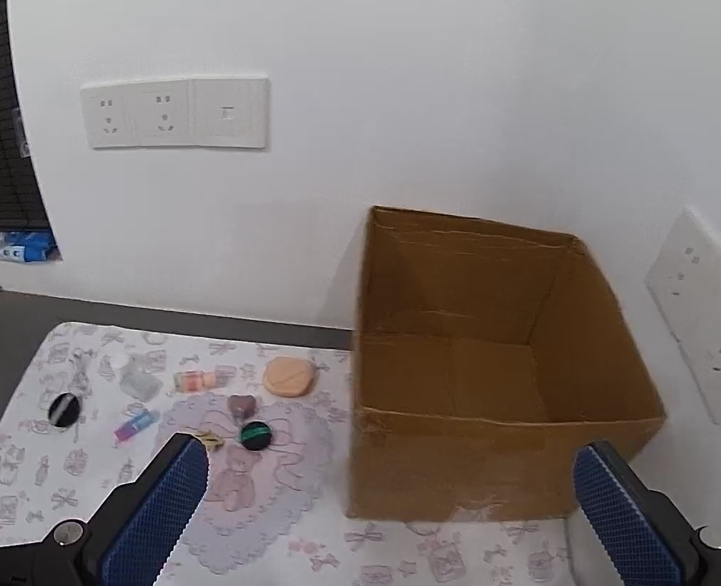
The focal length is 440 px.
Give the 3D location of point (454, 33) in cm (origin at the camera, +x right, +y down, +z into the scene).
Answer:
(9.0, -26.3, 38.4)

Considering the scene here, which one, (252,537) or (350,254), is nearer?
(252,537)

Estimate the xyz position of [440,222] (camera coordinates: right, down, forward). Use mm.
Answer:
(96, -87, 528)

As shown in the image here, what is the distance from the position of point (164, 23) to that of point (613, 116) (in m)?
0.511

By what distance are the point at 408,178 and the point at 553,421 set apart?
362 millimetres

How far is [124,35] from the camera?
1.278ft

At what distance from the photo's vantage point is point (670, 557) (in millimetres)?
54

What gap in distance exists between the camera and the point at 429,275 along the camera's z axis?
1.907ft

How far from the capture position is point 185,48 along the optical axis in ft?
1.329

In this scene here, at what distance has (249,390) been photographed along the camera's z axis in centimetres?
57.0

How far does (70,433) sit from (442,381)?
0.522 m

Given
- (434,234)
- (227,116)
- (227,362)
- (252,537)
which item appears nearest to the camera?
(252,537)

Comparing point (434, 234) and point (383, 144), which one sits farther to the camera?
point (434, 234)

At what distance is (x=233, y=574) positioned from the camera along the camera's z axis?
384 mm

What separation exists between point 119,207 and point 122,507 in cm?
58.0

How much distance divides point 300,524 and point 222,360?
0.873 ft

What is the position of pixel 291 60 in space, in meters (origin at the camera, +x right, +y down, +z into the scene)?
(-0.075, -0.245, 0.415)

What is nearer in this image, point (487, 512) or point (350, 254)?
point (487, 512)

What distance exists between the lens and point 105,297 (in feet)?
2.186

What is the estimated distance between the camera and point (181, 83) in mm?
430

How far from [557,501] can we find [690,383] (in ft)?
0.682

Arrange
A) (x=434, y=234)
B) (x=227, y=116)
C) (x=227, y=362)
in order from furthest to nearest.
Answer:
(x=227, y=362), (x=434, y=234), (x=227, y=116)

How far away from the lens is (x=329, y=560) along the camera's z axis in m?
0.406
